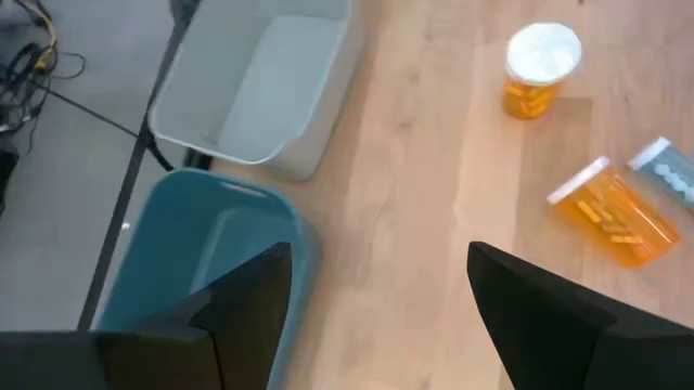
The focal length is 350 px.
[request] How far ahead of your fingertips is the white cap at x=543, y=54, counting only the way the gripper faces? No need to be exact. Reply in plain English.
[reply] For the fingertips to be even with the white cap at x=543, y=54, the arm must advance 6 inches.
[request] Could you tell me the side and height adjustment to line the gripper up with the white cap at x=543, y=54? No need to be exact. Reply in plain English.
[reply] Pointing the fingers straight at the white cap at x=543, y=54 calls for a shift of 5 inches to the right and 3 inches up.
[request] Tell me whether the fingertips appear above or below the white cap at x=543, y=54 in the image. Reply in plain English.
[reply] In the image, the fingertips are below the white cap at x=543, y=54.
